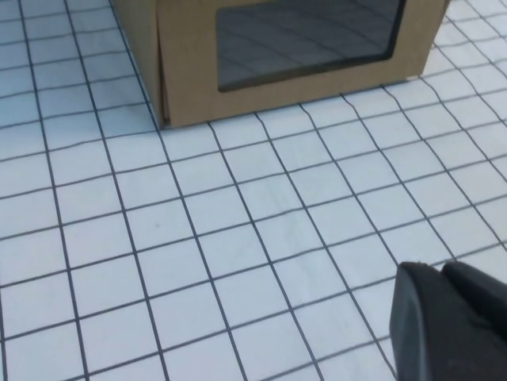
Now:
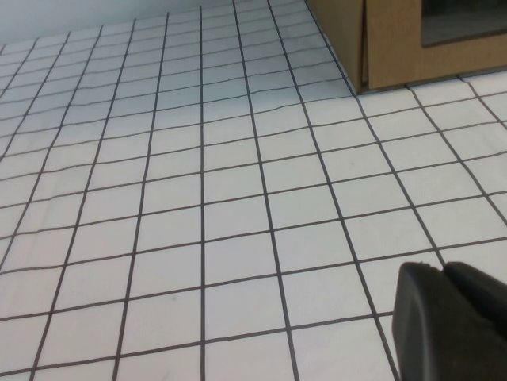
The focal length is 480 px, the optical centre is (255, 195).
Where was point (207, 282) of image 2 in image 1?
out of view
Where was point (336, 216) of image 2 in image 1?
[142, 296]
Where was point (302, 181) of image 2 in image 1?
[107, 251]
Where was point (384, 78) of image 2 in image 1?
[186, 118]
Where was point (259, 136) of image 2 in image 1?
[57, 186]
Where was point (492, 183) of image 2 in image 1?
[276, 249]
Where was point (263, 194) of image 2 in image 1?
[66, 269]
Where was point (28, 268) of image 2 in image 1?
out of view
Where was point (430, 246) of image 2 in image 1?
[224, 327]
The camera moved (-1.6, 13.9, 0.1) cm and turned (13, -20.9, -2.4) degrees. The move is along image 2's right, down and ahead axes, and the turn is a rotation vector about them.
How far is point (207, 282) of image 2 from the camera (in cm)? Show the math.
Same point in image 1: out of view, so can't triangulate
Depth ~ 31.1 cm
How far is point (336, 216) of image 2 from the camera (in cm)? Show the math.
Same point in image 1: (142, 296)
Lens distortion: small
Without the rotation = (142, 296) rotated by (-13, 20.9, 2.4) degrees = (312, 414)
Parallax in y = 414 - 216 = 198 px
Pixels from centre = 414 - 195 = 219 px
Depth = (focal length * move down - pixels from centre * move ahead) / parallax = (480 * 13.9 - 219 * 0.1) / 198 = (6672 - 21.9) / 198 = 6650.1 / 198 = 33.6 cm
